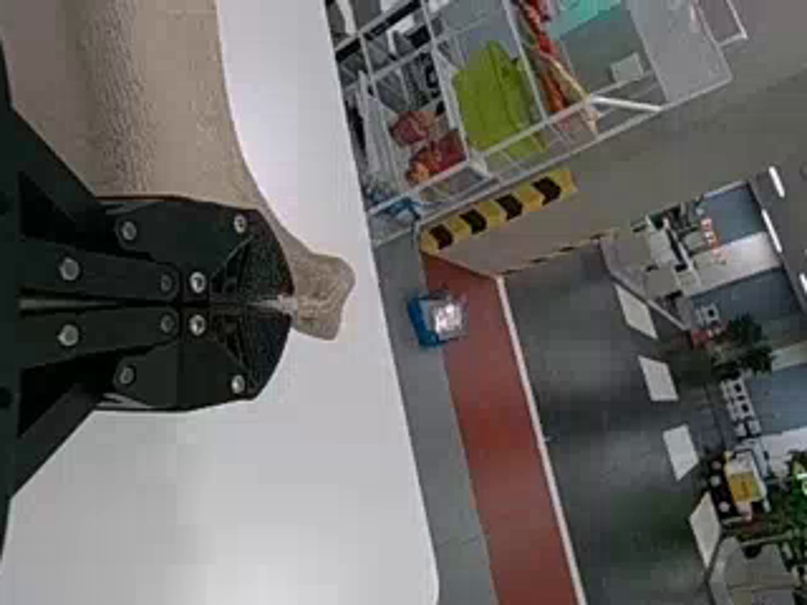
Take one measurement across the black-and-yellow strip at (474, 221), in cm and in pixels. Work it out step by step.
Actual size: about 80.1 cm
Edge pixels: (421, 245), (571, 179)
Size in pixels = sqrt((571 - 421)^2 + (245 - 179)^2) = 164 px
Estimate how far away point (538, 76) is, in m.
1.767
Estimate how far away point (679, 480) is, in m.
6.205
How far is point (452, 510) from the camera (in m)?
2.206
